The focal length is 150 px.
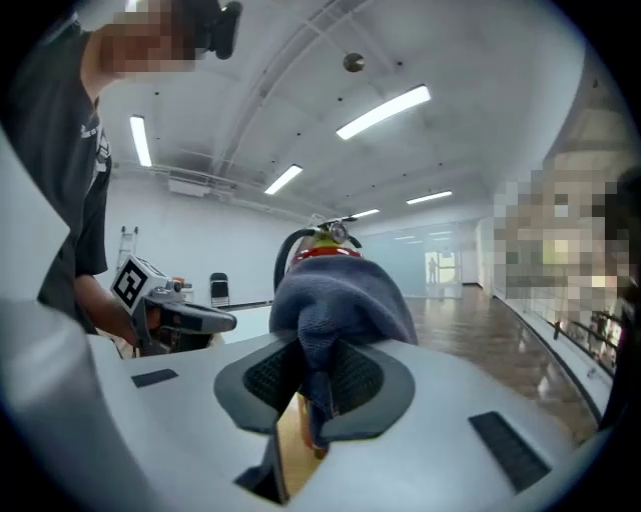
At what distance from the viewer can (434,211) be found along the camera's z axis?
4.112 m

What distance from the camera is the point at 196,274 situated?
316.2 centimetres

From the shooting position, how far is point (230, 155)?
8.599 ft

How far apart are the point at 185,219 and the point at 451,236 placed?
742.4cm

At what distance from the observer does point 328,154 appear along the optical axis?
321.1 cm

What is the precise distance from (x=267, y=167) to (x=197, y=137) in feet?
6.046

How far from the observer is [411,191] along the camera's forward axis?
4412 millimetres

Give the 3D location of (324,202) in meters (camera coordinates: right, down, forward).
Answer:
(0.218, -1.940, 5.491)

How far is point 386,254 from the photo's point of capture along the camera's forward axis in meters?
5.251

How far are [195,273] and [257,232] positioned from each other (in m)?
2.071

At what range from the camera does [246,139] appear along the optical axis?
8.233ft

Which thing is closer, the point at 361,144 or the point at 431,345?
the point at 431,345

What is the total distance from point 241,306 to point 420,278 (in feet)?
18.158

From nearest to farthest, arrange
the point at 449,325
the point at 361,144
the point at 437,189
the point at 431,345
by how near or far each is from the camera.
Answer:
the point at 431,345 → the point at 449,325 → the point at 361,144 → the point at 437,189

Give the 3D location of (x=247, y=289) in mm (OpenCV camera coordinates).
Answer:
(-2021, 1022, 4064)

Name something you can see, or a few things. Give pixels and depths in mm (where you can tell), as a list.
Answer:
- extinguisher (326, 240): 222 mm
- cloth (339, 299)

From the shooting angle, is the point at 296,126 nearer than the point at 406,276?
Yes

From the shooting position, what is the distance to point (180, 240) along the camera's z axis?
9.589 feet
